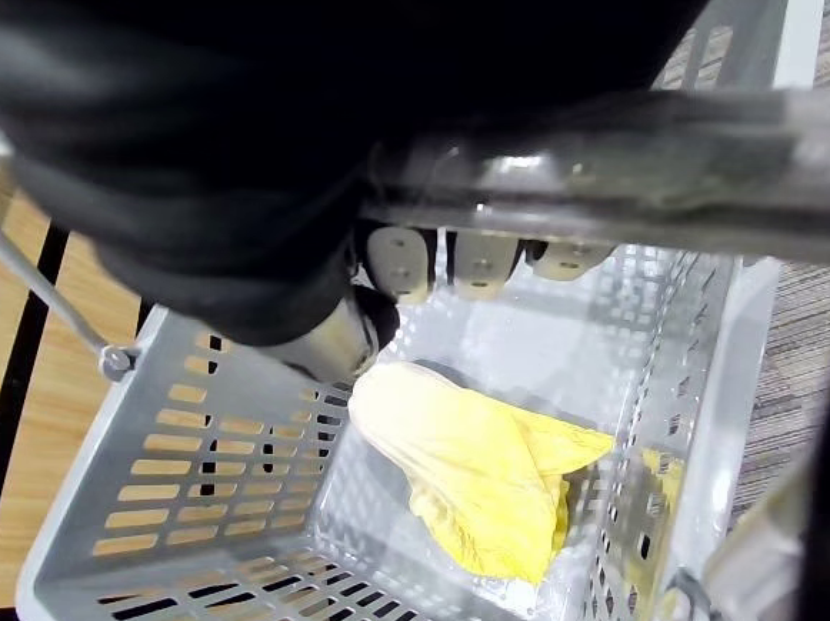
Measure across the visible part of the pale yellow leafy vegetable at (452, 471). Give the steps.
True size ≈ 14.8 cm
Endpoints: (366, 440), (569, 514)
Size in pixels = √((569 − 366)² + (514 − 440)²) = 216 px
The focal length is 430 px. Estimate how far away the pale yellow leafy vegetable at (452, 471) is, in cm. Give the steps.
Depth = focal length × true size / size in pixels = 430 × 14.8 / 216 = 29.5 cm
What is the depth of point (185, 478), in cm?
26.6
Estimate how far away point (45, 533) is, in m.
0.218
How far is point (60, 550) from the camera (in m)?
0.218
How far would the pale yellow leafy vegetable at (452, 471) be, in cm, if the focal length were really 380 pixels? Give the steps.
Depth = focal length × true size / size in pixels = 380 × 14.8 / 216 = 26.0 cm
